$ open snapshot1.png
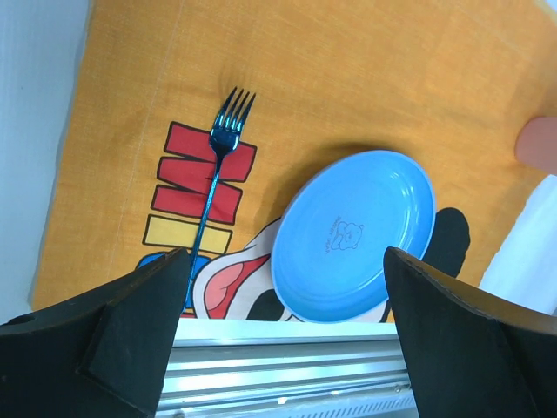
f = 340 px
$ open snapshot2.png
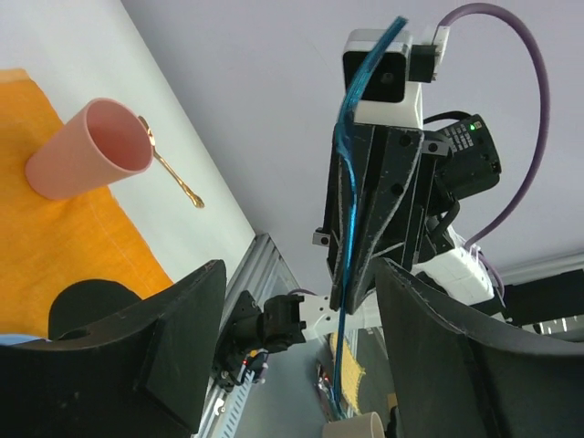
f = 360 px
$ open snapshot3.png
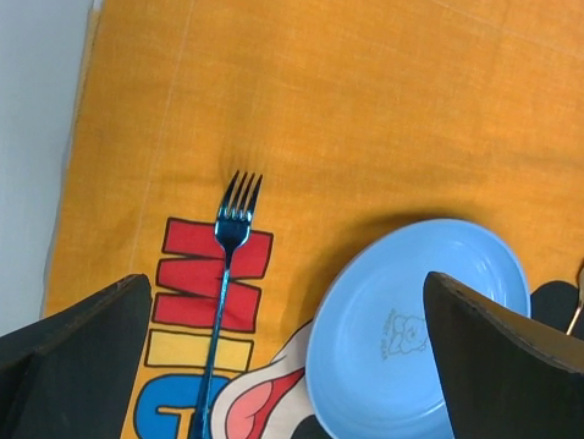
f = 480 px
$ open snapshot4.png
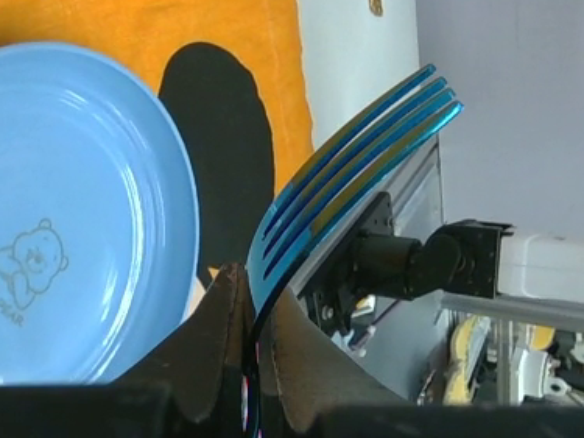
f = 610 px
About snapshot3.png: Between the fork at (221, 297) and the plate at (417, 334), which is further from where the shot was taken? I think the plate.
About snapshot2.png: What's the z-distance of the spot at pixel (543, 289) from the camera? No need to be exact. Roughly 81 cm.
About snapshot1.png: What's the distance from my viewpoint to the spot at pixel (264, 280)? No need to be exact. I'd say 35 cm.
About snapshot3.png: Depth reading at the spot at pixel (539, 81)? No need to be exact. The spot at pixel (539, 81) sits about 38 cm away.
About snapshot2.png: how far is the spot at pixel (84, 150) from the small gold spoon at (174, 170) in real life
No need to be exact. I get 30 cm.
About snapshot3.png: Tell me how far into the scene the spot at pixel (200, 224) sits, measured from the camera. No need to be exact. Depth: 31 cm.
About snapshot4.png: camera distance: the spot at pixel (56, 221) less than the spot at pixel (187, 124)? Yes
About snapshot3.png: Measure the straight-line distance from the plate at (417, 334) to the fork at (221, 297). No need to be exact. About 17 cm apart.
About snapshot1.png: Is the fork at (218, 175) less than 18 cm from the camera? No
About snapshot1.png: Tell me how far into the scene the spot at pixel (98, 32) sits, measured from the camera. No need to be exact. Roughly 22 cm from the viewpoint.
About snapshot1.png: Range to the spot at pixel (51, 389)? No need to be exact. 7 cm.
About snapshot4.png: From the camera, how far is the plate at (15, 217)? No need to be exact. The plate at (15, 217) sits about 27 cm away.
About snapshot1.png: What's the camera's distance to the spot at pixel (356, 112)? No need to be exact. The spot at pixel (356, 112) sits about 32 cm away.
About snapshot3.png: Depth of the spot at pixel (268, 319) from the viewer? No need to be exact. It's about 35 cm away.
